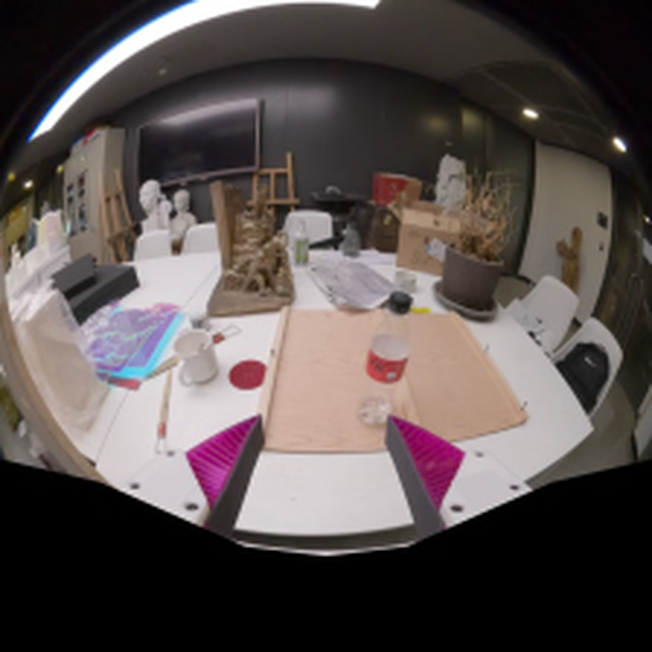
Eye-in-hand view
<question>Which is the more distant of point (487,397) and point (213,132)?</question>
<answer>Point (213,132)</answer>
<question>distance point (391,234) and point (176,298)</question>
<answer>199.3 centimeters</answer>
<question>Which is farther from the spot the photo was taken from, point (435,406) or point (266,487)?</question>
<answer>Point (435,406)</answer>
